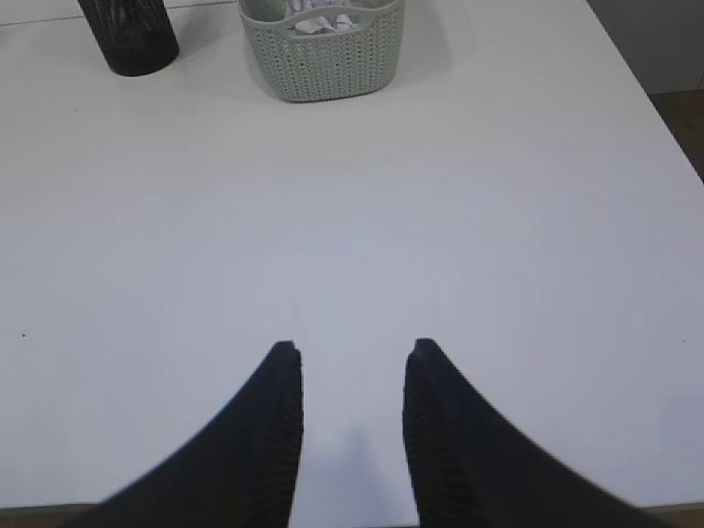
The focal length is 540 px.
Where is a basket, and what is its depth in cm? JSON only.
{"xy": [306, 68], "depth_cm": 49.1}
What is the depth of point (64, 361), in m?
0.368
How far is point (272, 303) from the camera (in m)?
0.384
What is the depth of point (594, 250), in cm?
38.9
